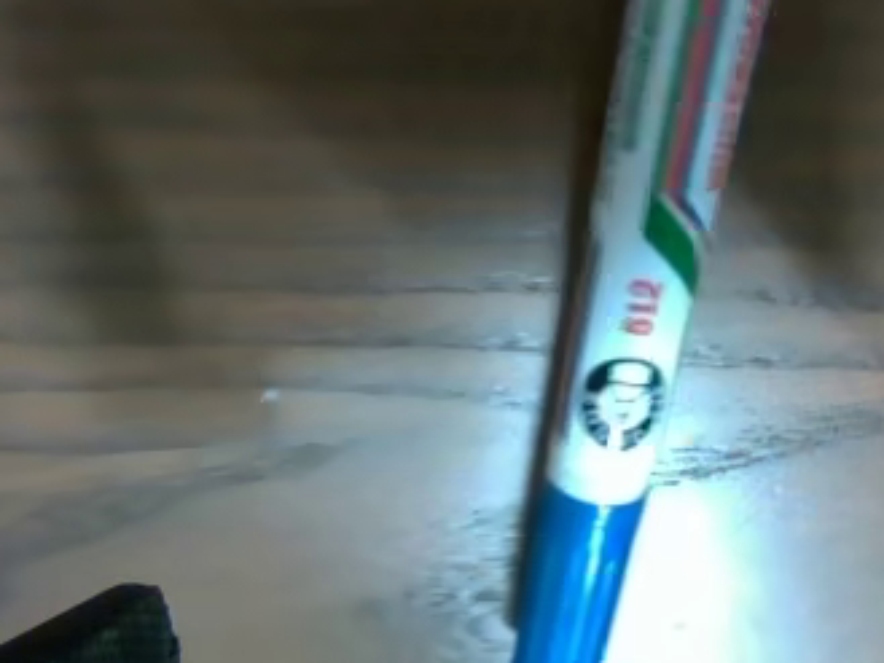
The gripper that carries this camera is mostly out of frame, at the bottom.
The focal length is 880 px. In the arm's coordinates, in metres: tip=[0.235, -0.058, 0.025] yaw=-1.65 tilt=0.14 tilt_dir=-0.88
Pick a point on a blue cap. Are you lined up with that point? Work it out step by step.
Blue cap: pixel (600, 548)
Where the gripper would land: (545, 509)
Offset right in the image ≈ 0.007 m
Offset up in the image ≈ -0.005 m
Image right, in the arm's axes = (cos(yaw), sin(yaw)) = (cos(-1.65), sin(-1.65)) = (-0.079, -0.997)
Image up, in the arm's axes = (-sin(yaw), cos(yaw)) = (0.997, -0.079)
Move = offset right × image right + offset up × image up = 0.007 × (-0.079, -0.997) + (-0.005) × (0.997, -0.079) = (-0.006, -0.007) m
New position = tip + move = (0.235, -0.058) + (-0.006, -0.007) = (0.229, -0.065) m
Length of the move = √((-0.006)² + (-0.007)²) = 0.009 m
Lined up (within 0.02 m)? 0.009 < 0.02, so yes
